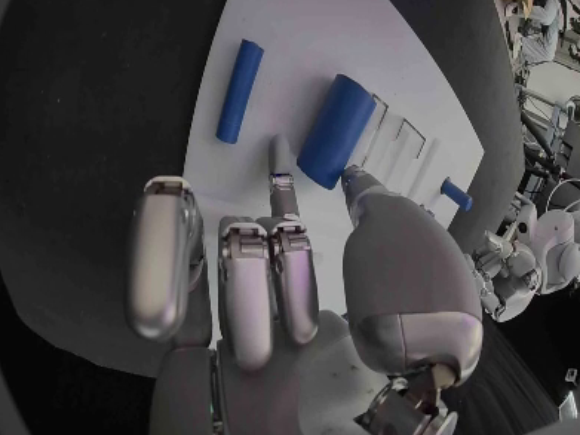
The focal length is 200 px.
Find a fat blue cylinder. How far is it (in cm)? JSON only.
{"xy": [334, 131], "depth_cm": 12.5}
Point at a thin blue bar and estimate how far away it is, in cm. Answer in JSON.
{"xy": [239, 91], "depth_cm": 10.3}
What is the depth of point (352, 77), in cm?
14.2
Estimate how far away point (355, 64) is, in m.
0.138
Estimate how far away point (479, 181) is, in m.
0.318
